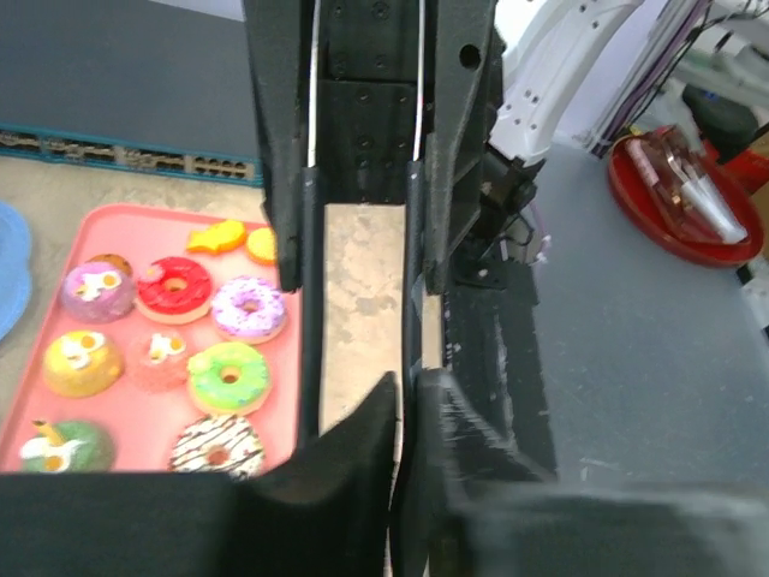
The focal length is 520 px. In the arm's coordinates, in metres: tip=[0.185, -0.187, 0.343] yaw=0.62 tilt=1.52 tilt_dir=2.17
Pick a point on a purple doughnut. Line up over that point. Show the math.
Purple doughnut: pixel (108, 307)
Spot straight below the gripper: below the image
Gap right in the image ≈ -0.201 m
Gap up in the image ≈ 0.200 m
Image right, in the arm's axes = (cos(yaw), sin(yaw)) = (cos(0.62), sin(0.62)) = (0.814, 0.581)
Image up, in the arm's axes = (-sin(yaw), cos(yaw)) = (-0.581, 0.814)
Move = gap right * image right + gap up * image up = -0.201 * (0.814, 0.581) + 0.200 * (-0.581, 0.814) = (-0.280, 0.046) m
New position = tip + move = (0.185, -0.187) + (-0.280, 0.046) = (-0.095, -0.141) m
Length of the move = sqrt((-0.280)^2 + 0.046^2) = 0.284 m
Lined up already (within 0.02 m)? 0.284 >= 0.02, so no
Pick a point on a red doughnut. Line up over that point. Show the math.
Red doughnut: pixel (172, 283)
Spot straight below the gripper: below the image
Gap right in the image ≈ -0.160 m
Gap up in the image ≈ 0.237 m
Image right, in the arm's axes = (cos(yaw), sin(yaw)) = (cos(0.62), sin(0.62)) = (0.814, 0.581)
Image up, in the arm's axes = (-sin(yaw), cos(yaw)) = (-0.581, 0.814)
Move = gap right * image right + gap up * image up = -0.160 * (0.814, 0.581) + 0.237 * (-0.581, 0.814) = (-0.268, 0.100) m
New position = tip + move = (0.185, -0.187) + (-0.268, 0.100) = (-0.083, -0.087) m
Length of the move = sqrt((-0.268)^2 + 0.100^2) = 0.286 m
Lined up already (within 0.02 m)? 0.286 >= 0.02, so no
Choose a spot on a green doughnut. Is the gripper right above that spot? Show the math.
Green doughnut: pixel (228, 372)
Spot straight below the gripper: below the image
Gap right in the image ≈ -0.090 m
Gap up in the image ≈ 0.158 m
Image right, in the arm's axes = (cos(yaw), sin(yaw)) = (cos(0.62), sin(0.62)) = (0.814, 0.581)
Image up, in the arm's axes = (-sin(yaw), cos(yaw)) = (-0.581, 0.814)
Move = gap right * image right + gap up * image up = -0.090 * (0.814, 0.581) + 0.158 * (-0.581, 0.814) = (-0.165, 0.076) m
New position = tip + move = (0.185, -0.187) + (-0.165, 0.076) = (0.020, -0.111) m
Length of the move = sqrt((-0.165)^2 + 0.076^2) = 0.182 m
Lined up (within 0.02 m)? 0.182 >= 0.02, so no
